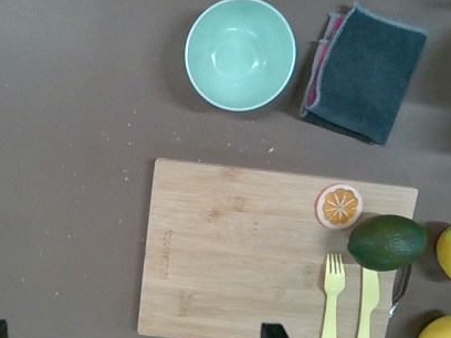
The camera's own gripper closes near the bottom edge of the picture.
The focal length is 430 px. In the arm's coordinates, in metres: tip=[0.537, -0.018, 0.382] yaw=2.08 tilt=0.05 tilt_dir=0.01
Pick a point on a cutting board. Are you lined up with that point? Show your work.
Cutting board: at (238, 244)
Spot straight below the gripper: (162, 177)
Offset right in the picture: about 0.095 m
Offset up in the picture: about -0.087 m
Picture right, in the arm's axes = (cos(yaw), sin(yaw)) = (cos(2.08), sin(2.08)) = (-0.487, 0.873)
Picture up, in the arm's axes = (-sin(yaw), cos(yaw)) = (-0.873, -0.487)
Move = offset right * picture right + offset up * picture up = 0.095 * (-0.487, 0.873) + (-0.087) * (-0.873, -0.487) = (0.030, 0.125) m
Goal = tip + move = (0.537, -0.018) + (0.030, 0.125) = (0.567, 0.107) m
Length of the move = sqrt(0.030^2 + 0.125^2) = 0.129 m
Lined up (within 0.02 m)? 0.129 >= 0.02, so no
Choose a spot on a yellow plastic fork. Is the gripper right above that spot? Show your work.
Yellow plastic fork: at (334, 283)
Spot straight below the gripper: (162, 177)
Offset right in the picture: about 0.215 m
Offset up in the picture: about -0.135 m
Picture right, in the arm's axes = (cos(yaw), sin(yaw)) = (cos(2.08), sin(2.08)) = (-0.487, 0.873)
Picture up, in the arm's axes = (-sin(yaw), cos(yaw)) = (-0.873, -0.487)
Move = offset right * picture right + offset up * picture up = 0.215 * (-0.487, 0.873) + (-0.135) * (-0.873, -0.487) = (0.013, 0.253) m
Goal = tip + move = (0.537, -0.018) + (0.013, 0.253) = (0.550, 0.235) m
Length of the move = sqrt(0.013^2 + 0.253^2) = 0.253 m
Lined up (within 0.02 m)? 0.253 >= 0.02, so no
